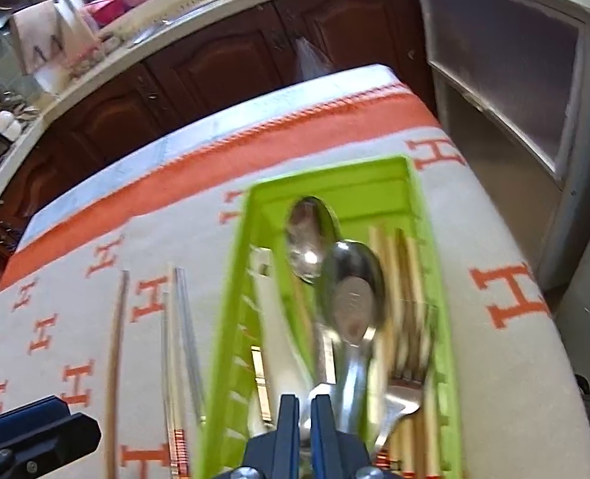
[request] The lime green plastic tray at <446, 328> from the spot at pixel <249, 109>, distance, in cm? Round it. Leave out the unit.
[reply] 41
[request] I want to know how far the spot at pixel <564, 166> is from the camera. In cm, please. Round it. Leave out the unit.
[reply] 48
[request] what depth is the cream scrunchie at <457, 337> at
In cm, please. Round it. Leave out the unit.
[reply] no cream scrunchie visible
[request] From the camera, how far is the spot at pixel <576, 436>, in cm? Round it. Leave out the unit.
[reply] 12
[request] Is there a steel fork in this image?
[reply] yes
